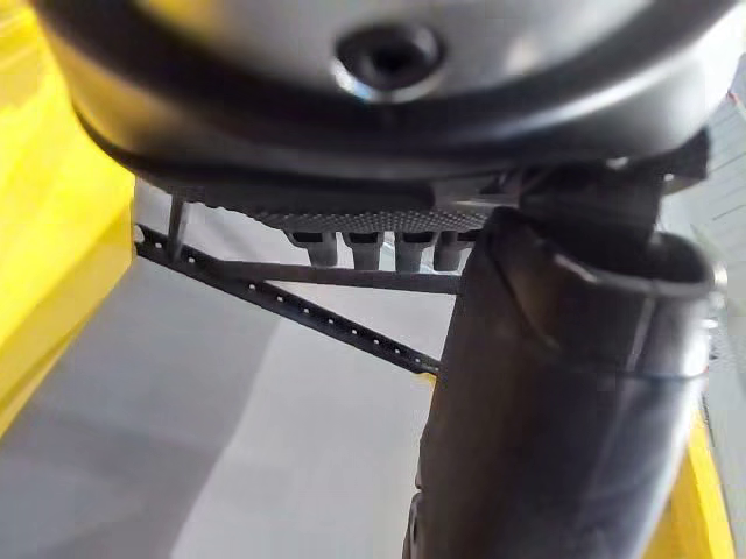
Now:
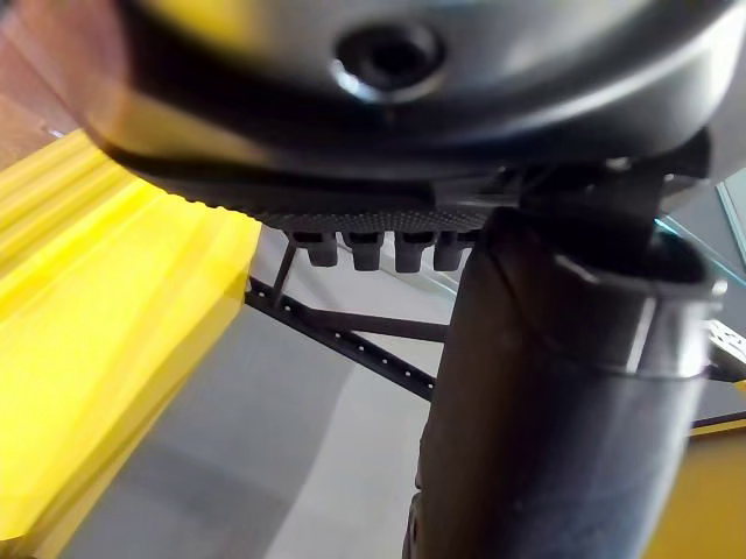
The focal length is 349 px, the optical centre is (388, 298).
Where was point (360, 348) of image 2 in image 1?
[279, 299]
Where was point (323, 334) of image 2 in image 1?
[234, 286]
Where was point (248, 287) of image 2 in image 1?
[140, 236]
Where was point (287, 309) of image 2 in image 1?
[190, 260]
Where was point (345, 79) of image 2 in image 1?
moved
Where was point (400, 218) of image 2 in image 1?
on the gripper
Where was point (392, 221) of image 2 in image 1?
on the gripper
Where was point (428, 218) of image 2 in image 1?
on the gripper
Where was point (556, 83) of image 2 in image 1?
on the gripper
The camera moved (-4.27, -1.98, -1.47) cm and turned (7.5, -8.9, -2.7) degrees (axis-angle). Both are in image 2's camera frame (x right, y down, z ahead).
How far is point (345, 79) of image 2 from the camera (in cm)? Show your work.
Same point in image 1: it moved, so can't triangulate
Depth by eye ≈ 4.2 cm
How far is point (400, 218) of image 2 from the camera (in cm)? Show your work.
Same point in image 1: it moves with the camera, so can't triangulate
Depth by eye ≈ 6.9 cm
